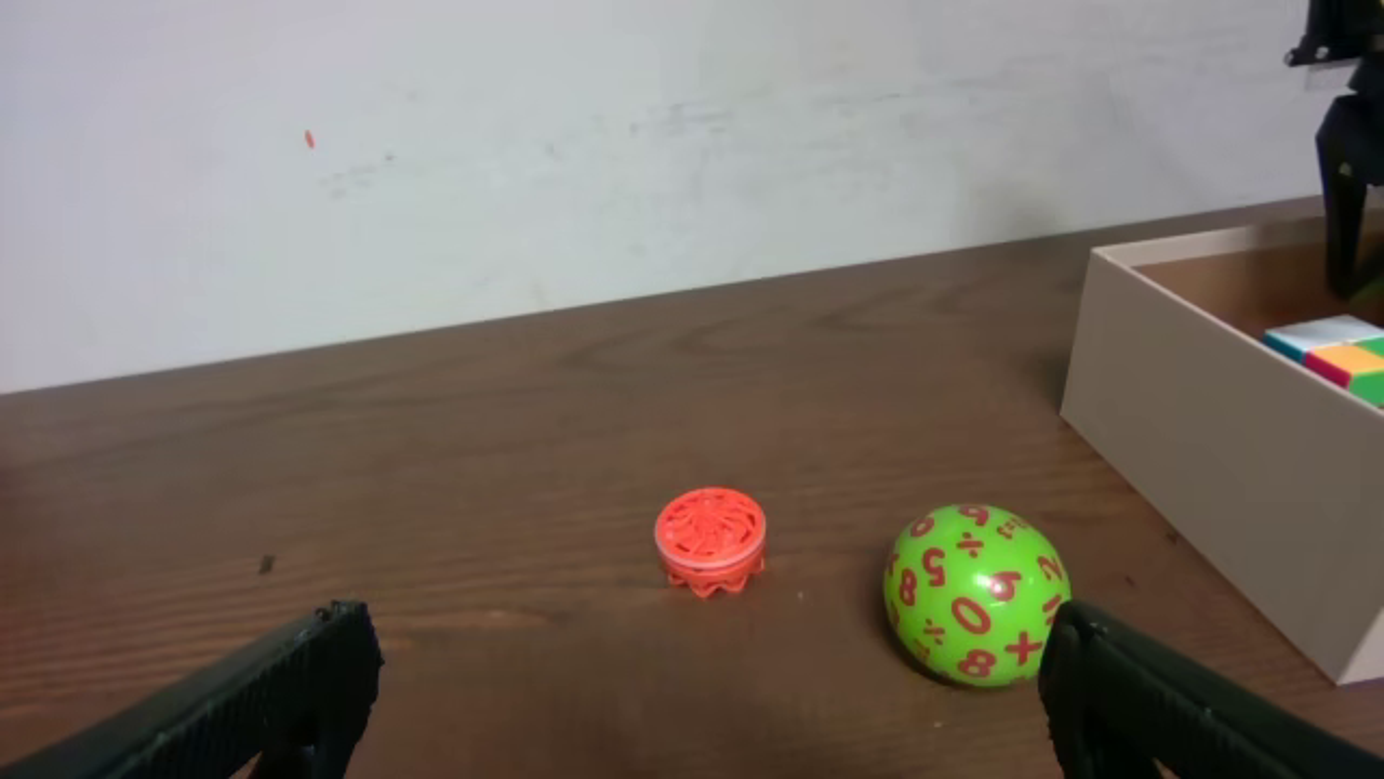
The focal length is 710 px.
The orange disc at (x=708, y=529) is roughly 0.05 meters across.
